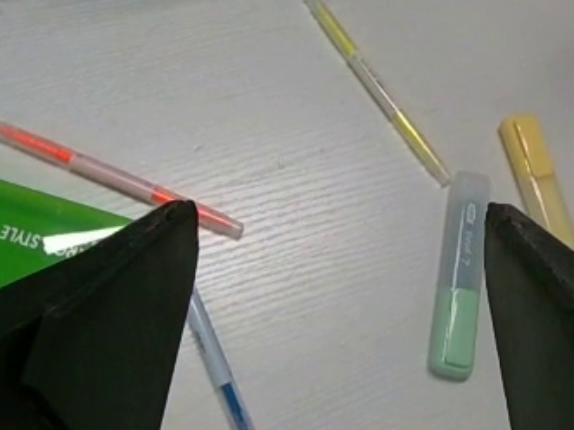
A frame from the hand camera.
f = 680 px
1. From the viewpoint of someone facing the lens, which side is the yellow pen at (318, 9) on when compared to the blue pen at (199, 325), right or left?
left
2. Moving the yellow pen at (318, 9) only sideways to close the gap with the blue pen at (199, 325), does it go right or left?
left
